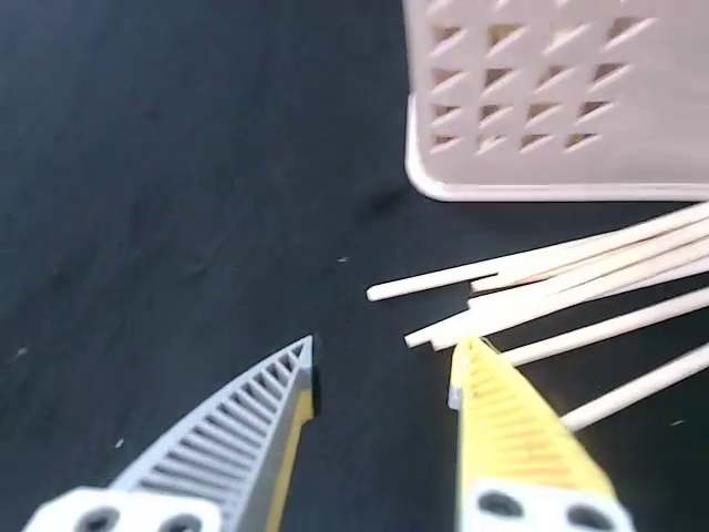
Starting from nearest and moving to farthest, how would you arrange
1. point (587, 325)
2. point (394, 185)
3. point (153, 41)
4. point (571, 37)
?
point (571, 37) < point (587, 325) < point (394, 185) < point (153, 41)

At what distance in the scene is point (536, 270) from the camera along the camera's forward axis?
0.621ft

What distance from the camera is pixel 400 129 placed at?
0.750 ft

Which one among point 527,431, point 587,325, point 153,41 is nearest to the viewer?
point 527,431

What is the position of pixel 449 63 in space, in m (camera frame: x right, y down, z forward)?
(0.032, -0.059, 0.152)

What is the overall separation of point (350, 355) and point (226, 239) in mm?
75

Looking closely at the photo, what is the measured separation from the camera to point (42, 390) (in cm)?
19.8

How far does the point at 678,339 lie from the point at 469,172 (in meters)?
0.094

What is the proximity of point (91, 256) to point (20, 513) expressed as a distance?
0.334ft

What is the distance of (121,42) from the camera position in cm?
28.1

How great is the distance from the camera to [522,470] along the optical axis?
3.31 inches

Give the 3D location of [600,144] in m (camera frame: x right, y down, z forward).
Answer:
(0.090, -0.040, 0.176)

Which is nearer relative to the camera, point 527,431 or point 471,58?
point 527,431

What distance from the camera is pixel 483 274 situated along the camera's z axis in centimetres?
19.3

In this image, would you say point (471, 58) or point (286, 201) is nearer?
point (471, 58)

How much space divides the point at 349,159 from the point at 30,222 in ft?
0.494

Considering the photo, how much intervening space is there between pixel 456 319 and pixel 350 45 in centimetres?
15.2

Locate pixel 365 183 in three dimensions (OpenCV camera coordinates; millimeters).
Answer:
(10, -33, 219)

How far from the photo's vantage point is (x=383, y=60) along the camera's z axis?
0.249 metres

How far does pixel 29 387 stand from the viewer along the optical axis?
0.199m

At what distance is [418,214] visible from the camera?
209mm

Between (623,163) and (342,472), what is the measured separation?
0.485 feet
